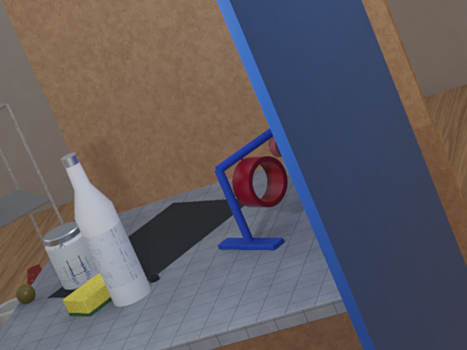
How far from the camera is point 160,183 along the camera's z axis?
4084 mm

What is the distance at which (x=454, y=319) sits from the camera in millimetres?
3572

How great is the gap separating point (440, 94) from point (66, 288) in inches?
133.88

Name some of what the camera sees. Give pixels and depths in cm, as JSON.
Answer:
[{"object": "sponge", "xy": [88, 298], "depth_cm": 337.9}, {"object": "ball", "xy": [25, 294], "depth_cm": 357.3}]

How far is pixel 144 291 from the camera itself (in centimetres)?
336.4

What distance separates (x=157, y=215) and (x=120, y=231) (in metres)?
0.46

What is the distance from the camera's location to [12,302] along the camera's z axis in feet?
17.42

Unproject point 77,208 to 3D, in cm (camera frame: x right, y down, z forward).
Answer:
(-28.9, 6.3, 331.6)

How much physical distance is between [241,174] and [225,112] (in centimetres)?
65.7

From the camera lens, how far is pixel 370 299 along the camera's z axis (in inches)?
120.54

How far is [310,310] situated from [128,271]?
0.47 metres

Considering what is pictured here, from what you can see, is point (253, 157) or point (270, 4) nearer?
point (270, 4)

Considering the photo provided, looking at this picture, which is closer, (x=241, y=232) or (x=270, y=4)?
(x=270, y=4)

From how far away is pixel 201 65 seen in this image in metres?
3.95

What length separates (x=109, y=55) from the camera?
398.7 cm

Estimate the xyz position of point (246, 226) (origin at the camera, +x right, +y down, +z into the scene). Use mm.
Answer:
(25, 97, 3369)

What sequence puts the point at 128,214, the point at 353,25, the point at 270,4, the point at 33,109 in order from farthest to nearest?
the point at 33,109
the point at 128,214
the point at 353,25
the point at 270,4

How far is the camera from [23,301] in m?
3.58
